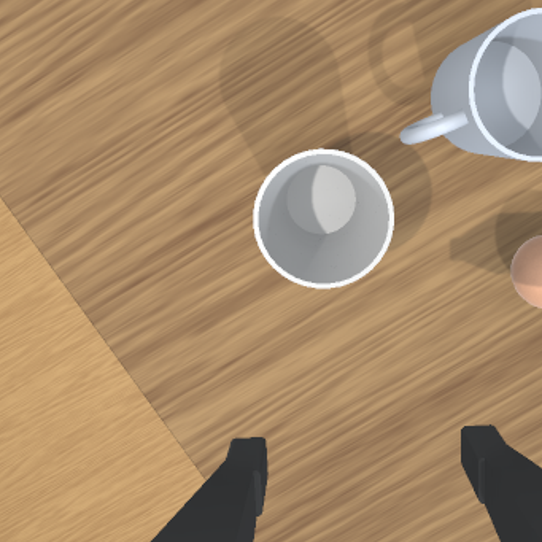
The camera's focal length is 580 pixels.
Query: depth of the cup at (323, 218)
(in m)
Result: 0.447 metres
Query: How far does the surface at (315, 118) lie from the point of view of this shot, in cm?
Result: 43.3 centimetres
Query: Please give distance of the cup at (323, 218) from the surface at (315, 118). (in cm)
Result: 7.6 centimetres
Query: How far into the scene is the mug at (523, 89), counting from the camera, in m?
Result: 0.413 metres
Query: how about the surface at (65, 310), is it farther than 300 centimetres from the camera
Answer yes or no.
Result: No
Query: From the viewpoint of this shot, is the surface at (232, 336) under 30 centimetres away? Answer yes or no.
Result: No
